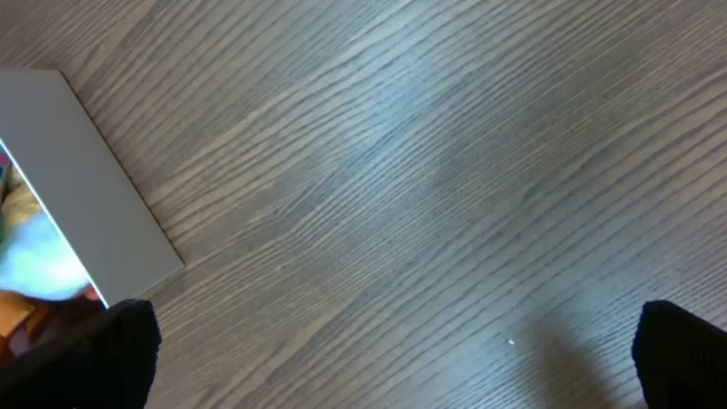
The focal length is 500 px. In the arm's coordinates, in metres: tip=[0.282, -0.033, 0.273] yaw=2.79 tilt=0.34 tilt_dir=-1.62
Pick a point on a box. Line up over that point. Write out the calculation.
Box: pixel (11, 103)
Going straight down, the gripper lands at: (430, 152)
Error right in the picture ≈ -0.285 m
Error up in the picture ≈ 0.035 m
Picture right, in the arm's axes = (cos(yaw), sin(yaw)) = (cos(2.79), sin(2.79)) = (-0.939, 0.344)
Picture up, in the arm's axes = (-sin(yaw), cos(yaw)) = (-0.344, -0.939)
Move = error right × picture right + error up × picture up = -0.285 × (-0.939, 0.344) + 0.035 × (-0.344, -0.939) = (0.256, -0.131) m
New position = tip + move = (0.282, -0.033) + (0.256, -0.131) = (0.538, -0.164) m
Distance to move = √(0.256² + (-0.131)²) = 0.288 m
Already lined up (within 0.02 m)? 0.288 ≥ 0.02, so no
